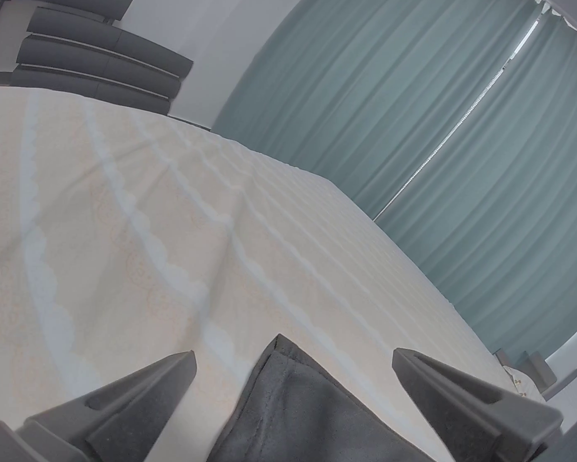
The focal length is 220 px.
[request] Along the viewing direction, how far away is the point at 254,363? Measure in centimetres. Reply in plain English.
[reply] 11.4 centimeters.
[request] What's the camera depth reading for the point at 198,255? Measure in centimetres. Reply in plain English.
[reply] Maybe 15.5 centimeters.
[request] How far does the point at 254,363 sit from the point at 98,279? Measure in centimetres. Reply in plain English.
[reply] 10.2 centimeters or so.
